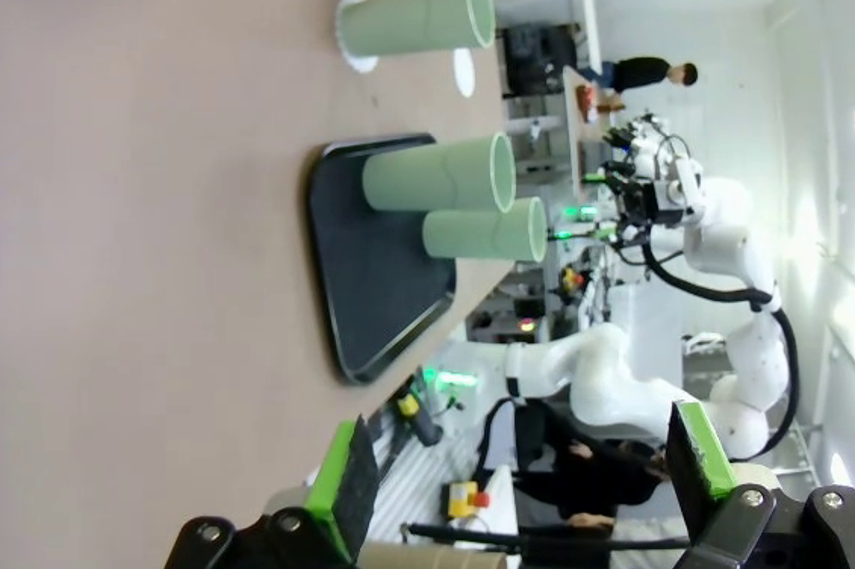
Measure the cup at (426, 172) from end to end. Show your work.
Real size ≈ 17.7 cm
Edge pixels: (362, 172), (515, 172)
Size in the image = 515 - 362 = 153 px
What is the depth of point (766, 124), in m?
4.809
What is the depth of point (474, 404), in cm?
111.4
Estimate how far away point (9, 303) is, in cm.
22.9
